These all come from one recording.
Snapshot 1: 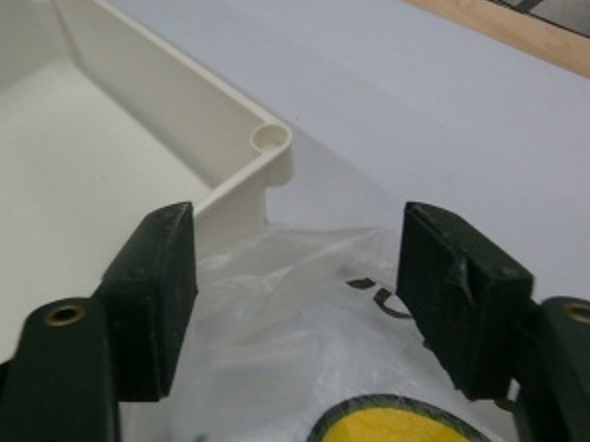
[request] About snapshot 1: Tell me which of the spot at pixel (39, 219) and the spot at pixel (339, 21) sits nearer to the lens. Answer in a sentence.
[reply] Checking the spot at pixel (39, 219) against the spot at pixel (339, 21), the one with less depth is the spot at pixel (39, 219).
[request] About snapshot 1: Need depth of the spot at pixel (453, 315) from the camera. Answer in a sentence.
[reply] In camera coordinates, the spot at pixel (453, 315) has a depth of 8.2cm.
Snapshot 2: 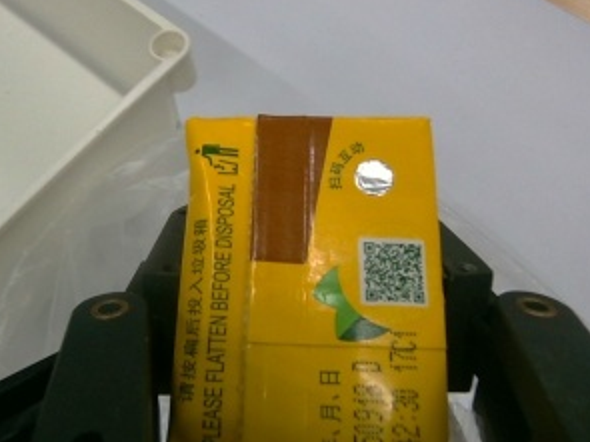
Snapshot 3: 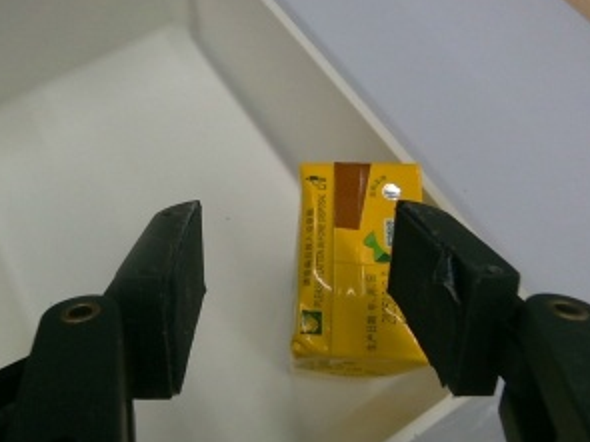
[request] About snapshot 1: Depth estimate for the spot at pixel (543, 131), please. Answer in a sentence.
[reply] Seen from the camera, the spot at pixel (543, 131) lies at a depth of 28.6cm.
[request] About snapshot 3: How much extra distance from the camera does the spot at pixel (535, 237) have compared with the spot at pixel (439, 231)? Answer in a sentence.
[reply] Along the optical axis, the spot at pixel (535, 237) lies beyond the spot at pixel (439, 231) by 16.5cm.
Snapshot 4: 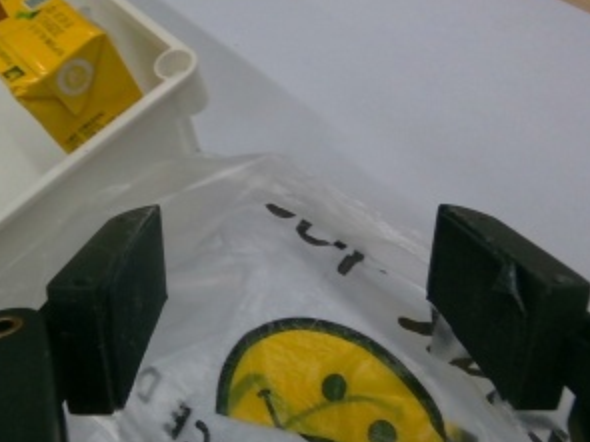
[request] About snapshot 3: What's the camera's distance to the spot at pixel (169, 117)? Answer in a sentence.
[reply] Along the camera's viewing axis, the spot at pixel (169, 117) is 27.7cm out.
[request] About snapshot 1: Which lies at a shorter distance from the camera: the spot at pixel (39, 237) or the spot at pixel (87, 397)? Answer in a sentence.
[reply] In the comparison between the spot at pixel (39, 237) and the spot at pixel (87, 397), the closer to the camera is the spot at pixel (87, 397).
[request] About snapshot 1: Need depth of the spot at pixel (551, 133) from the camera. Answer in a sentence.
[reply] The spot at pixel (551, 133) has a depth from the camera of 28.5cm.
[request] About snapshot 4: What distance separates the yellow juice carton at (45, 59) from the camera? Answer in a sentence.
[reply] The picture puts the yellow juice carton at (45, 59) at a depth of 15.2cm.
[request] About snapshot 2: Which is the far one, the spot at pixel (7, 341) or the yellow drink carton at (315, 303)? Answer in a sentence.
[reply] As for the spot at pixel (7, 341) and the yellow drink carton at (315, 303), the farther away is the spot at pixel (7, 341).
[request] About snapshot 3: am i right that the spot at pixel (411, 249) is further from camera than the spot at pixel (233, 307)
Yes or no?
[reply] no
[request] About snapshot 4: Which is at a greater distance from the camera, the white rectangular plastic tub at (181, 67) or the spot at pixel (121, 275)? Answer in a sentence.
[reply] When the white rectangular plastic tub at (181, 67) and the spot at pixel (121, 275) are compared by camera distance, the farther is the white rectangular plastic tub at (181, 67).
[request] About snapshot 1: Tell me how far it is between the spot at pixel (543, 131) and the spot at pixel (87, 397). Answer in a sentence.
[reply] The direct distance between the spot at pixel (543, 131) and the spot at pixel (87, 397) works out to 30.9cm.
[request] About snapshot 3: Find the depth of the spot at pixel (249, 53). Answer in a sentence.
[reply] The estimated depth of the spot at pixel (249, 53) from the camera is 25.1cm.
